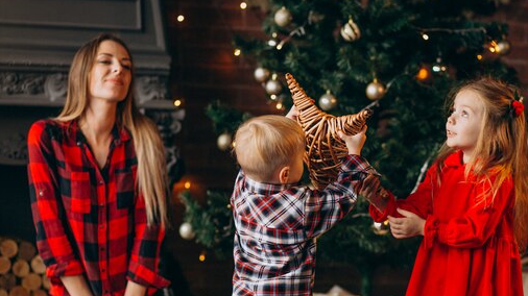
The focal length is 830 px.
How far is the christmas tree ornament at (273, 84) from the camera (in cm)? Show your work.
Edges: (273, 74), (273, 94)
Actual size ≈ 8.0 cm
Size in pixels = 94 - 74 = 20 px
Depth = focal length · actual size / size in pixels = 830 · 8.0 / 20 = 332.0 cm
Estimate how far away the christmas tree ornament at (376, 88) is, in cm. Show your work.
Edges: (381, 83), (367, 97)
Actual size ≈ 7.5 cm
Size in pixels = √((381 - 367)² + (97 - 83)²) = 20 px
Depth = focal length · actual size / size in pixels = 830 · 7.5 / 20 = 311.2 cm
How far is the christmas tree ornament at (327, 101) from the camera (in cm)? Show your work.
Edges: (334, 95), (320, 108)
Actual size ≈ 6.9 cm
Size in pixels = √((334 - 320)² + (108 - 95)²) = 19 px
Depth = focal length · actual size / size in pixels = 830 · 6.9 / 19 = 301.4 cm
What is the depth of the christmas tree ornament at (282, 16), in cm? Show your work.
Edges: (283, 6), (283, 27)
Actual size ≈ 8.2 cm
Size in pixels = 27 - 6 = 21 px
Depth = focal length · actual size / size in pixels = 830 · 8.2 / 21 = 324.1 cm
